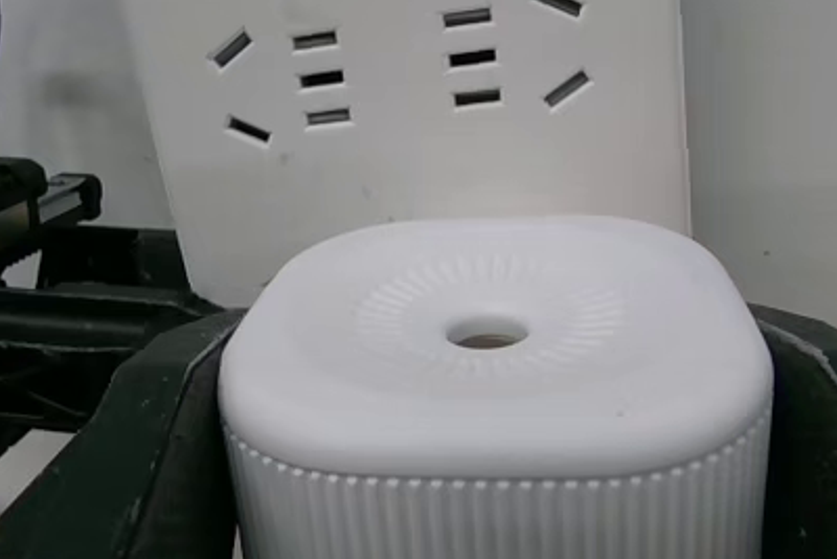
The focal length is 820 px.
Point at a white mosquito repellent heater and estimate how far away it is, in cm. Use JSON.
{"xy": [499, 396], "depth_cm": 7.1}
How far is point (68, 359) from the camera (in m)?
0.129
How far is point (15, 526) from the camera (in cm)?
6.1
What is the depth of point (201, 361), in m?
0.081
